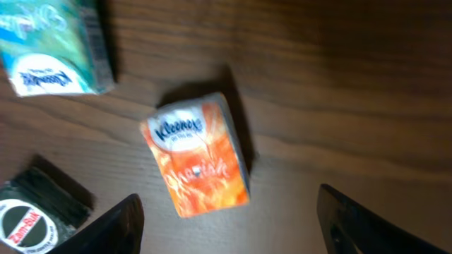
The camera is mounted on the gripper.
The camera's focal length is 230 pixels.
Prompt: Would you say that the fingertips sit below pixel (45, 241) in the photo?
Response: No.

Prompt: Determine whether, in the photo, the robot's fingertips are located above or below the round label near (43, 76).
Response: Below.

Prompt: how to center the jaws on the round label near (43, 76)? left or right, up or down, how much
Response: Left 4.1 inches / up 1.7 inches.

